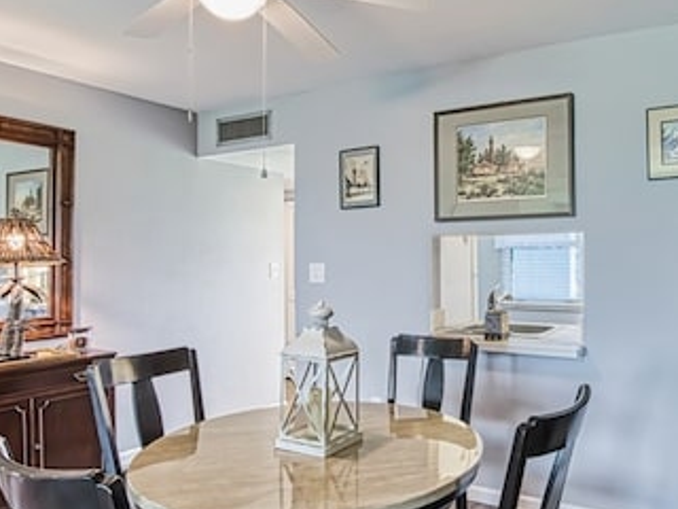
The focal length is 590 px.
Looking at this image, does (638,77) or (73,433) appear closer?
(638,77)

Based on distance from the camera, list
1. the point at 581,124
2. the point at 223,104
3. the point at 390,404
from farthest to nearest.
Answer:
1. the point at 223,104
2. the point at 581,124
3. the point at 390,404

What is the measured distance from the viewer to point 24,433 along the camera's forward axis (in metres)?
3.32

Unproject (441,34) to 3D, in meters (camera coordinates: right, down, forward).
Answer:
(0.53, -1.09, 2.87)

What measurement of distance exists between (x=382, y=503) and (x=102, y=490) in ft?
1.89

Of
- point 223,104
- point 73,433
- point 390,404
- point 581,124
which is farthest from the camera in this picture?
point 223,104

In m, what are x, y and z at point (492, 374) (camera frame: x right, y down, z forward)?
(0.86, 0.66, 3.12)

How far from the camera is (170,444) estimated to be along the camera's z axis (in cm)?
198

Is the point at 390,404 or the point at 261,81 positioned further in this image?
the point at 261,81

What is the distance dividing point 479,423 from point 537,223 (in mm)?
1160

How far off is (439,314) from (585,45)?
66.3 inches

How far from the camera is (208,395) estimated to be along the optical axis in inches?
189

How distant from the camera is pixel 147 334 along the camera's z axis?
439cm

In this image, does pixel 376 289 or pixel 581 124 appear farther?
pixel 376 289

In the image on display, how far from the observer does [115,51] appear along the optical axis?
344cm

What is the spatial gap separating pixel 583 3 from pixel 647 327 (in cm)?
153

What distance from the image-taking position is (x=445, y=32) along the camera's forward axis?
2.83 m

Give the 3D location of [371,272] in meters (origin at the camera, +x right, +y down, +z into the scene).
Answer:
(0.23, 0.11, 3.67)

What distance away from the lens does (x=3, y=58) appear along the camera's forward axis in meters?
3.68

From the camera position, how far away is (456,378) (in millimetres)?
3279

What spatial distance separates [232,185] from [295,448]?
11.1ft

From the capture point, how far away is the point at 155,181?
446 centimetres

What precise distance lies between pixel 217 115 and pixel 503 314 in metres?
2.61
